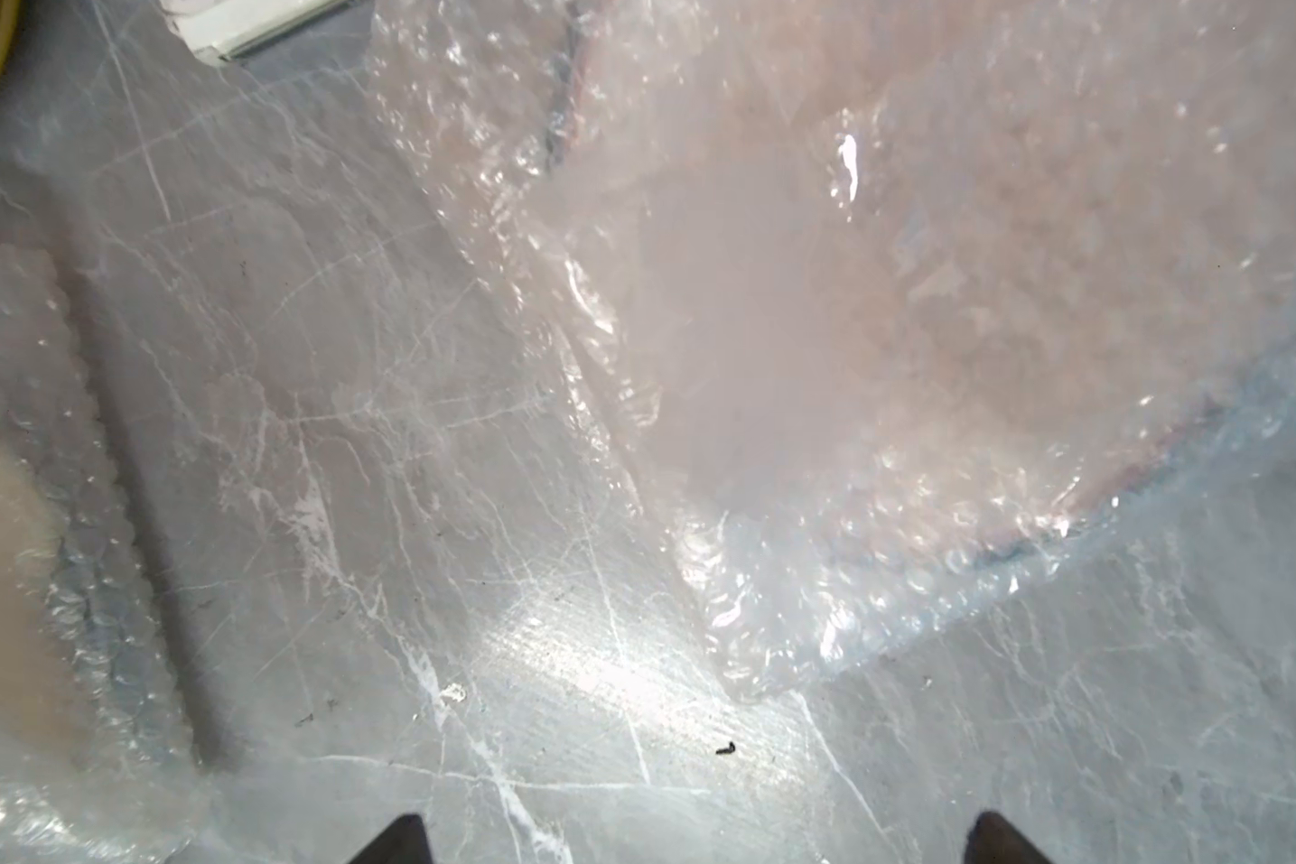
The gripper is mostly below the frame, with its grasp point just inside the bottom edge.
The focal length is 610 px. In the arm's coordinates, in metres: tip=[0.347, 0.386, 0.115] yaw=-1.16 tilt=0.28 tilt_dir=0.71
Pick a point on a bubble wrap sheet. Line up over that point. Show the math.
Bubble wrap sheet: pixel (1141, 197)
Going straight down, the gripper lands at: (730, 610)
Error right in the picture ≈ 0.105 m
Error up in the picture ≈ 0.111 m
Picture right, in the arm's axes = (cos(yaw), sin(yaw)) = (cos(-1.16), sin(-1.16)) = (0.399, -0.917)
Picture up, in the arm's axes = (-sin(yaw), cos(yaw)) = (0.917, 0.399)
Move = error right × picture right + error up × picture up = 0.105 × (0.399, -0.917) + 0.111 × (0.917, 0.399) = (0.144, -0.052) m
New position = tip + move = (0.347, 0.386) + (0.144, -0.052) = (0.491, 0.334) m
Length of the move = √(0.144² + (-0.052)²) = 0.153 m
Already lined up (within 0.02 m)? 0.153 ≥ 0.02, so no
